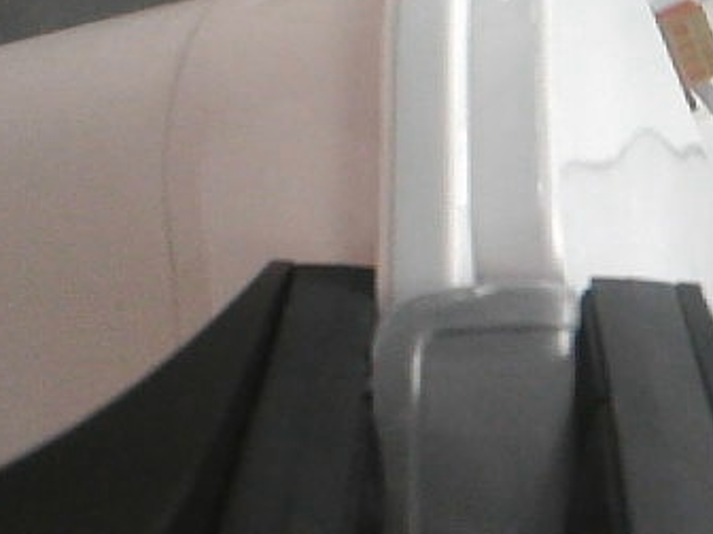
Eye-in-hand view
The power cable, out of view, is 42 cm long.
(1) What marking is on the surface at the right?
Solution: It has a thin, grey, wavy line across it.
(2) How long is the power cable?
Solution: 42 cm
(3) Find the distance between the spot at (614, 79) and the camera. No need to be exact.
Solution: Close to 6in.
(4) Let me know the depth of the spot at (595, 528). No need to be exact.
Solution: I'd estimate 3in.
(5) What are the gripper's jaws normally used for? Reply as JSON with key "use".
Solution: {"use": "gripping and holding objects"}
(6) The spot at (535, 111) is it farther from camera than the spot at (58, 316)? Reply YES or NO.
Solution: NO
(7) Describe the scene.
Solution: This is a blurry close-up with dark gripper parts along the bottom and a shiny, pale upright strip in the middle. A pinkish surface with a faint line fills the left, and a white surface with a squiggly mark is on the right. A small orange and white item is partly visible in the top right corner.
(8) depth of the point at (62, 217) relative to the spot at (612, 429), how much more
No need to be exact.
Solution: 3in more distance.
